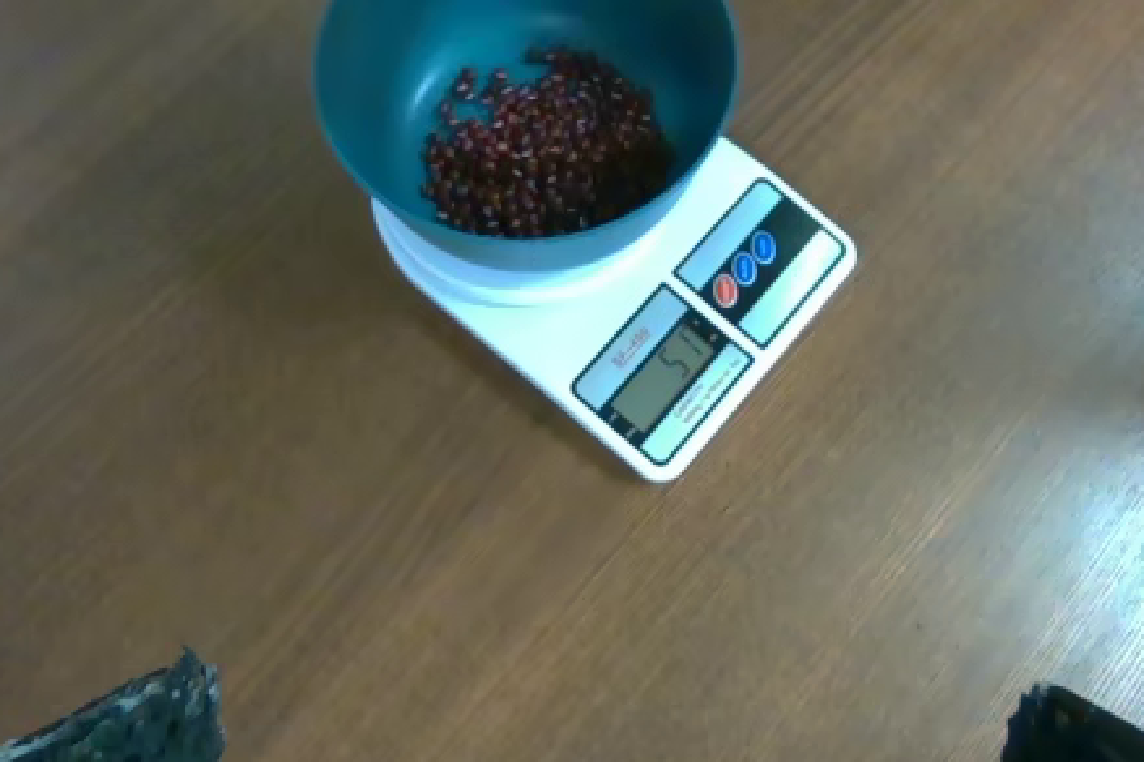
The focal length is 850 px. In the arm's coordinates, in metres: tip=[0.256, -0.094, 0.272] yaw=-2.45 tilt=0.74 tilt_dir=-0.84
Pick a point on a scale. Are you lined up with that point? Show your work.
Scale: at (651, 332)
Where the gripper would land if lowered vertically: (642, 688)
Error right in the image ≈ 0.004 m
Error up in the image ≈ 0.157 m
Image right, in the arm's axes = (cos(yaw), sin(yaw)) = (cos(-2.45), sin(-2.45)) = (-0.770, -0.638)
Image up, in the arm's axes = (-sin(yaw), cos(yaw)) = (0.638, -0.770)
Move = error right × image right + error up × image up = 0.004 × (-0.770, -0.638) + 0.157 × (0.638, -0.770) = (0.097, -0.123) m
New position = tip + move = (0.256, -0.094) + (0.097, -0.123) = (0.353, -0.217) m
Length of the move = √(0.097² + (-0.123)²) = 0.157 m
Lined up (within 0.02 m)? 0.157 ≥ 0.02, so no
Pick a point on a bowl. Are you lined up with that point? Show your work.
Bowl: at (633, 6)
Where the gripper would land if lowered vertically: (642, 688)
Error right in the image ≈ -0.004 m
Error up in the image ≈ 0.297 m
Image right, in the arm's axes = (cos(yaw), sin(yaw)) = (cos(-2.45), sin(-2.45)) = (-0.770, -0.638)
Image up, in the arm's axes = (-sin(yaw), cos(yaw)) = (0.638, -0.770)
Move = error right × image right + error up × image up = -0.004 × (-0.770, -0.638) + 0.297 × (0.638, -0.770) = (0.193, -0.226) m
New position = tip + move = (0.256, -0.094) + (0.193, -0.226) = (0.449, -0.320) m
Length of the move = √(0.193² + (-0.226)²) = 0.297 m
Lined up (within 0.02 m)? 0.297 ≥ 0.02, so no
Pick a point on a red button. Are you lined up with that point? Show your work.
Red button: at (724, 290)
Where the gripper would land if lowered vertically: (642, 688)
Error right in the image ≈ 0.038 m
Error up in the image ≈ 0.179 m
Image right, in the arm's axes = (cos(yaw), sin(yaw)) = (cos(-2.45), sin(-2.45)) = (-0.770, -0.638)
Image up, in the arm's axes = (-sin(yaw), cos(yaw)) = (0.638, -0.770)
Move = error right × image right + error up × image up = 0.038 × (-0.770, -0.638) + 0.179 × (0.638, -0.770) = (0.085, -0.162) m
New position = tip + move = (0.256, -0.094) + (0.085, -0.162) = (0.341, -0.256) m
Length of the move = √(0.085² + (-0.162)²) = 0.183 m
Lined up (within 0.02 m)? 0.183 ≥ 0.02, so no
